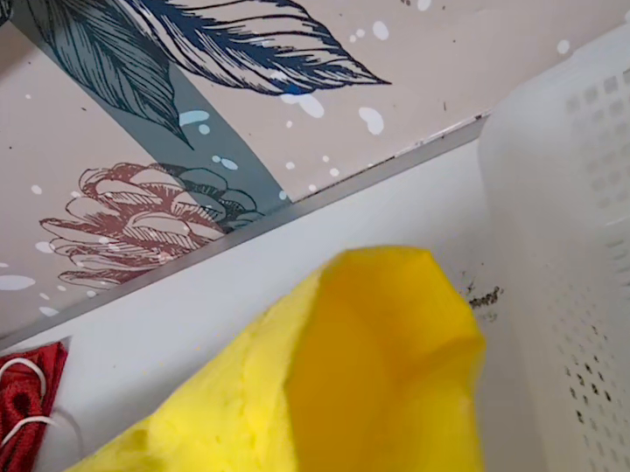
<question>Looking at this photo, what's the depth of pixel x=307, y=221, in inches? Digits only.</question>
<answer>21.6</answer>
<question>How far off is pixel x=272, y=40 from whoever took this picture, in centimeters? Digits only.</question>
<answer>49.2</answer>
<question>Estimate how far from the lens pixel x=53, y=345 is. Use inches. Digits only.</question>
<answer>25.8</answer>
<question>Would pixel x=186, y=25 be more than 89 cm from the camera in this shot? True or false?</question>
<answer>False.</answer>
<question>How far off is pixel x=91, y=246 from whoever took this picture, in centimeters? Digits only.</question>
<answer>66.9</answer>
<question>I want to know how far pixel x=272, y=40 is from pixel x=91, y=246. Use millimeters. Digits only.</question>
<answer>319</answer>
